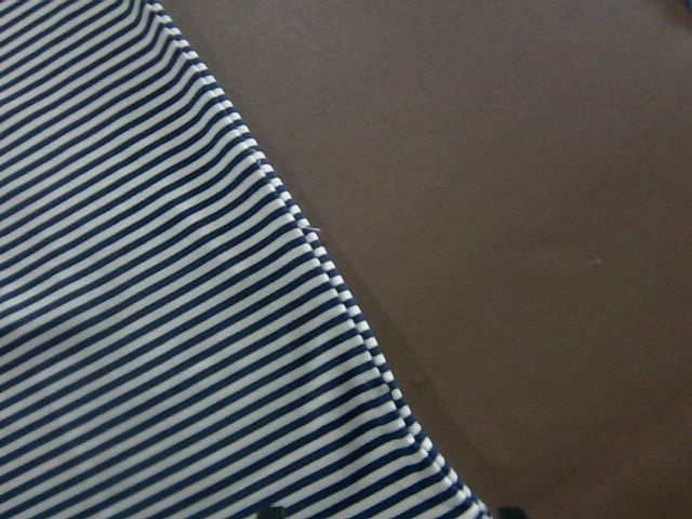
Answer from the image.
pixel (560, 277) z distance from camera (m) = 0.18
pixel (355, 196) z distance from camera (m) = 0.19
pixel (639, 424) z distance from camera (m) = 0.17
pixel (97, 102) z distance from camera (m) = 0.20
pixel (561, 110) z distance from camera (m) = 0.19
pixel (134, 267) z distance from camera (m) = 0.19
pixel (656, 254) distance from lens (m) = 0.18
